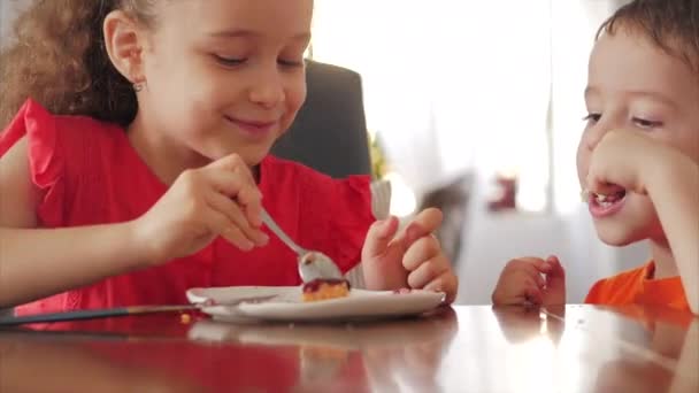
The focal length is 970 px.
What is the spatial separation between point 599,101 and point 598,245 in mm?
1904

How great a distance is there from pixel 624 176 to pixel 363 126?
837mm

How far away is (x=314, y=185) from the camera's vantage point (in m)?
1.41

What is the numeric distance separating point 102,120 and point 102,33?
0.12 meters

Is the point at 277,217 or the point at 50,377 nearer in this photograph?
the point at 50,377

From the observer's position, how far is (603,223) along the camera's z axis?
1.27 metres

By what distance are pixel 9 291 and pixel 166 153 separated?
1.30ft

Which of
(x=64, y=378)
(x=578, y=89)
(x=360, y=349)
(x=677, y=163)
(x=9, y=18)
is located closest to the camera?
(x=64, y=378)

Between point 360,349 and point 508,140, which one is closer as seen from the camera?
point 360,349

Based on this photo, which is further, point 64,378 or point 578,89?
point 578,89

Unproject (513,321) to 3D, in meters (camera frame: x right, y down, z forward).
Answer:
(0.15, 0.11, 0.86)

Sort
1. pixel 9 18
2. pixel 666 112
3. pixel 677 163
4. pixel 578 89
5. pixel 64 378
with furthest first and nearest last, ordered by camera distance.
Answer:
pixel 578 89 > pixel 9 18 > pixel 666 112 > pixel 677 163 > pixel 64 378

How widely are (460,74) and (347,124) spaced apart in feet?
5.01

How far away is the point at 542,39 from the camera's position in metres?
3.17

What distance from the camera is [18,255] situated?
3.07 feet

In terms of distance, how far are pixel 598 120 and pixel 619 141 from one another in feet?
1.04

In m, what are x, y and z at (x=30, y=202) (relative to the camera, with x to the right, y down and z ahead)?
(-0.36, 0.01, 1.10)

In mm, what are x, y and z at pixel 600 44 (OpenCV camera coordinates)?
(356, -216, 1370)

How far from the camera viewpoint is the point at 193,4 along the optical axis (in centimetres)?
113

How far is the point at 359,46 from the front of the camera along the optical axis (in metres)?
3.16

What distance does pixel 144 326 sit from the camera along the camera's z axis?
0.80 meters

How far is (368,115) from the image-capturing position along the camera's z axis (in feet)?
10.5

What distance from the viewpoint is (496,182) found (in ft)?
10.6
